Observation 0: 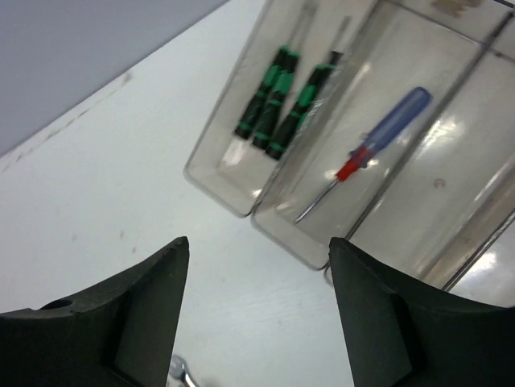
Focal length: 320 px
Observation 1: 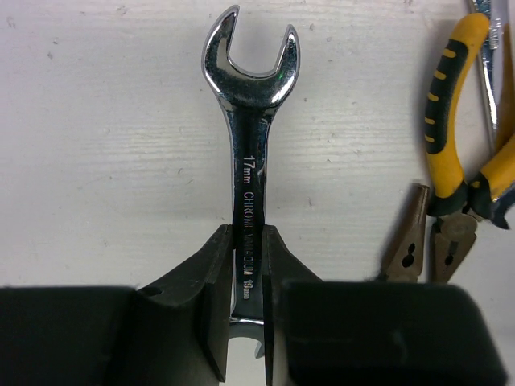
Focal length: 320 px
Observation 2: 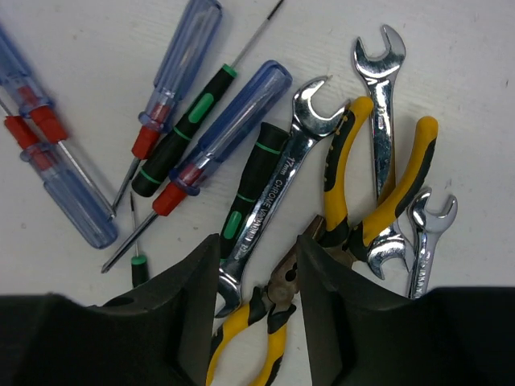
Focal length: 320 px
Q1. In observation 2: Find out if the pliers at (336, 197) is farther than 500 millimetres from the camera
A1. No

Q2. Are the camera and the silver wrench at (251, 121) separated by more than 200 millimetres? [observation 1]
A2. No

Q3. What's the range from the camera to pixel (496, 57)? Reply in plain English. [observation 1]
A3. Around 141 millimetres.

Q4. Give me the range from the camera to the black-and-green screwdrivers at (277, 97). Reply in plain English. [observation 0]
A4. Approximately 313 millimetres.

